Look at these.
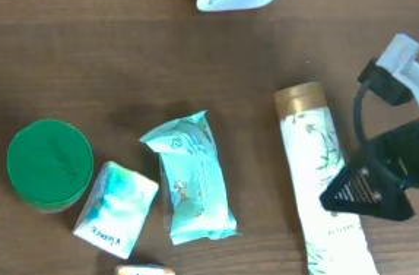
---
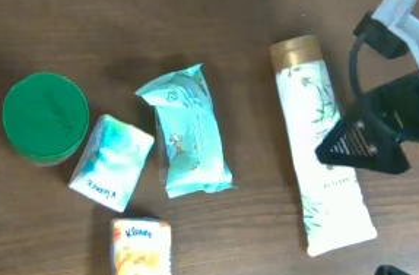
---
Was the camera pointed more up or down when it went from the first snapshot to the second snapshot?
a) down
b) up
a) down
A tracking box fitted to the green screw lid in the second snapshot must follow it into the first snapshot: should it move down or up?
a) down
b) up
a) down
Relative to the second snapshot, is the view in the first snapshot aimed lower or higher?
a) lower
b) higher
b) higher
